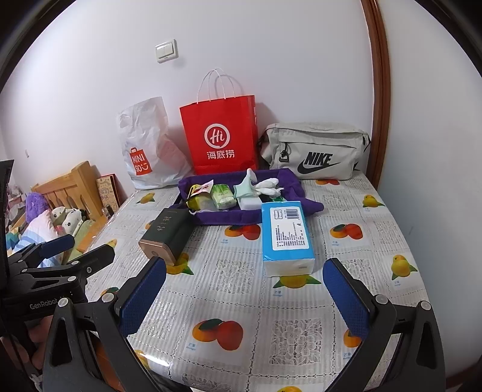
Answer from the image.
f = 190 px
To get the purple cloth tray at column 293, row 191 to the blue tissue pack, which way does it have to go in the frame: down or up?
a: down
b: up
a: down

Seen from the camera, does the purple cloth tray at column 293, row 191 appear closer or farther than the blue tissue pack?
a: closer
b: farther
b: farther

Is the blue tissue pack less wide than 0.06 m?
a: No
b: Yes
a: No

